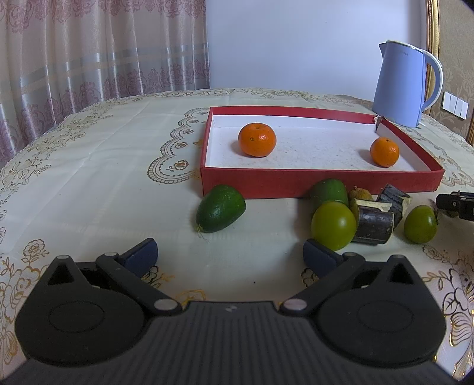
nearer the camera? the blue electric kettle or the dark green avocado
Return JSON. Answer: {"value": "dark green avocado"}
Would you mind estimating how wide the dark green avocado is (m)? Return JSON. Answer: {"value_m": 0.029}
Roughly how far is the red box at (296, 181) from the kiwi at (360, 194) in the actual scene (m)? Return JSON. Answer: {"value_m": 0.059}
From the image, estimate how long the dark green avocado really is. Report lengths in m. Return JSON. Answer: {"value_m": 0.041}
Along the viewing direction, how far away is the kiwi (m)? Return JSON. Answer: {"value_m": 0.168}
